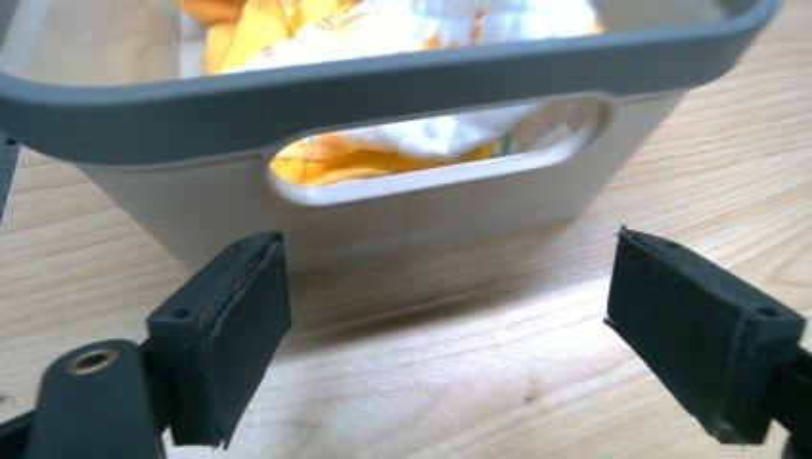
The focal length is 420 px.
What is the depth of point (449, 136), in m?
0.13
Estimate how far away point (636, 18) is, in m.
0.15
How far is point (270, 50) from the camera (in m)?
0.15
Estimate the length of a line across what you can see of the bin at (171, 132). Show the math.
Real size ≈ 15.4 cm
Edges: (12, 134), (648, 134)
Size in the image = 648 − 12 = 636 px
